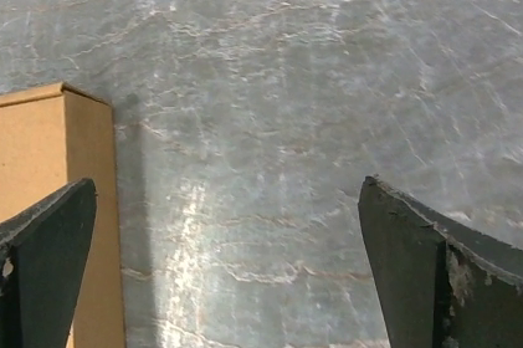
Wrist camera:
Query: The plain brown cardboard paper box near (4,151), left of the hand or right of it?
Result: left
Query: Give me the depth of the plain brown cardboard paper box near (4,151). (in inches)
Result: 10.3 in
